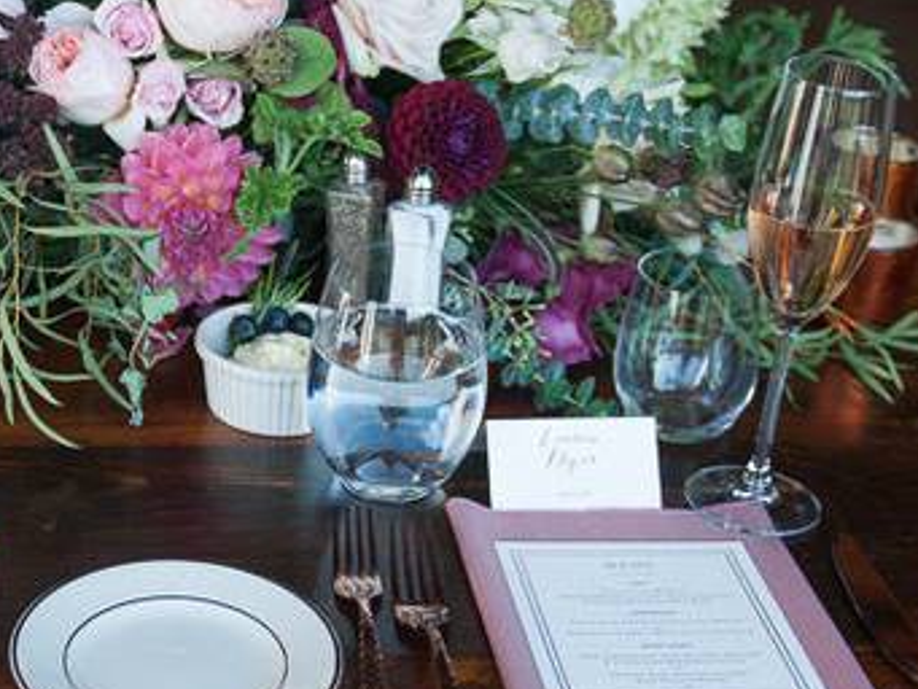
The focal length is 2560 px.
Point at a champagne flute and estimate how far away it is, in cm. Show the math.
Location: (806, 257)
Opposite edges: (747, 531), (843, 57)
Apparent size = √((843 − 747)² + (531 − 57)²) = 484 px
True size ≈ 22.1 cm
Depth = focal length × true size ÷ apparent size = 2560 × 22.1 ÷ 484 = 116.9 cm
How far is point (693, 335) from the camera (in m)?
1.25
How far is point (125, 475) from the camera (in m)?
1.23
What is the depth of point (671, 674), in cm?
106.9
